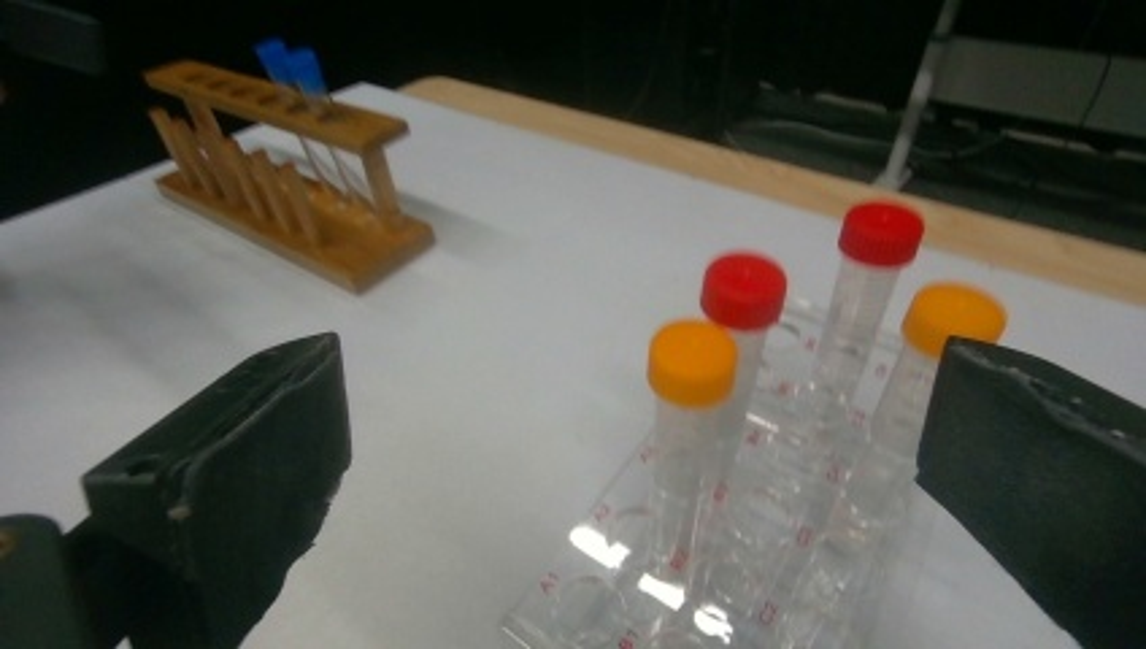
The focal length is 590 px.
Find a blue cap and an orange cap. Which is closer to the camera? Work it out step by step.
Blue cap: at (271, 47), depth ≈ 33.9 cm
Orange cap: at (693, 344), depth ≈ 13.8 cm
Comparison: 13.8 < 33.9
Answer: orange cap
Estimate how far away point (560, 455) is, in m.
0.263
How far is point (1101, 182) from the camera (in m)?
1.538
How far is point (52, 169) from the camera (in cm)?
71.2
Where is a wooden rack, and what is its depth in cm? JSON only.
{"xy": [344, 250], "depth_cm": 36.6}
